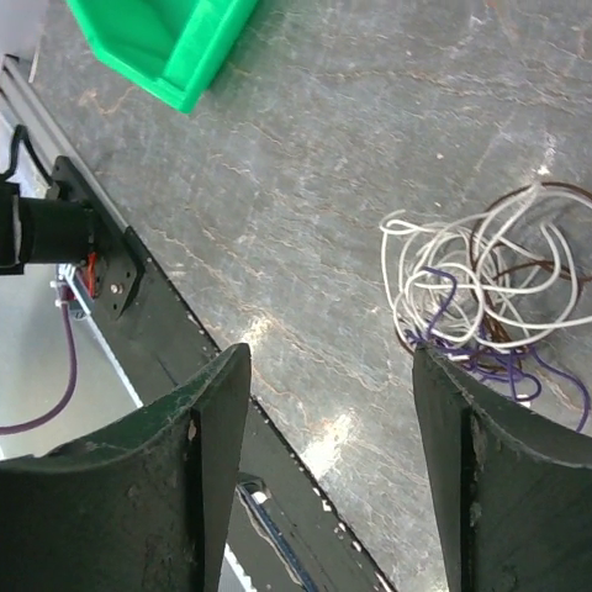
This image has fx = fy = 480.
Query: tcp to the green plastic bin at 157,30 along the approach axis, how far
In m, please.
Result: 0.335
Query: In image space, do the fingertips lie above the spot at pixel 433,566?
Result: yes
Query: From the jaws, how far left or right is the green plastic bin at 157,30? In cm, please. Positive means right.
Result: -14.0
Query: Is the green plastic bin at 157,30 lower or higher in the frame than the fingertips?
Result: higher
